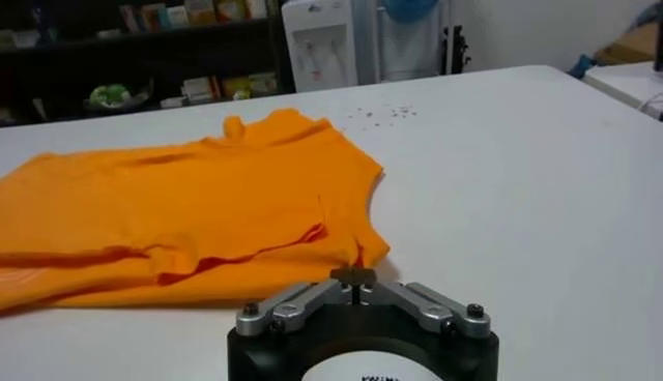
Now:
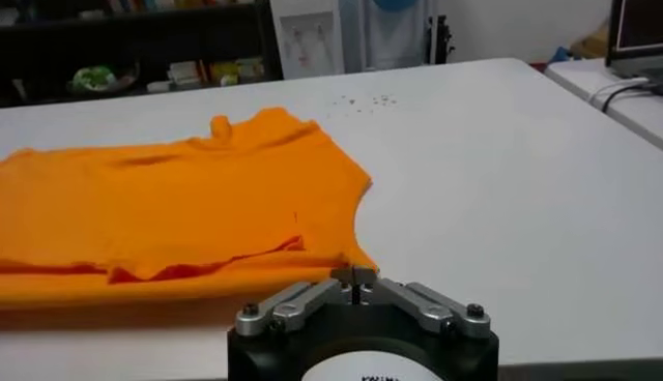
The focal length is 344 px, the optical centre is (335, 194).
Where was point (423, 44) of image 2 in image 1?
[438, 55]
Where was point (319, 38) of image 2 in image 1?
[332, 52]
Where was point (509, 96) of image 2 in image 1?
[544, 105]
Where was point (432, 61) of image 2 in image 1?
[448, 72]
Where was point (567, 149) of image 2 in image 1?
[625, 165]
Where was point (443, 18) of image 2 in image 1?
[459, 28]
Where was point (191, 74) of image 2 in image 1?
[204, 89]
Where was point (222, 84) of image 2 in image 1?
[234, 99]
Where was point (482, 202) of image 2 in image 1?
[529, 231]
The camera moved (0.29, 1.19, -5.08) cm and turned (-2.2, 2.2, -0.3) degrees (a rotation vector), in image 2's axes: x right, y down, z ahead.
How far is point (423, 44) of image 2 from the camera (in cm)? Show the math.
Same point in image 1: (438, 55)
Lens distortion: small
With the camera's turn undone = (438, 55) rotated by (2.2, -2.2, 0.3) degrees = (426, 42)
Shift in x = 426 − 423 = 3 px, too small to triangulate
Depth by eye ≈ 185.4 cm
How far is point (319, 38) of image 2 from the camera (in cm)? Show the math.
Same point in image 1: (332, 52)
Lens distortion: small
With the camera's turn undone = (332, 52) rotated by (2.2, -2.2, 0.3) degrees = (319, 36)
Shift in y = 36 − 38 = -2 px, too small to triangulate
Depth by eye ≈ 153.9 cm
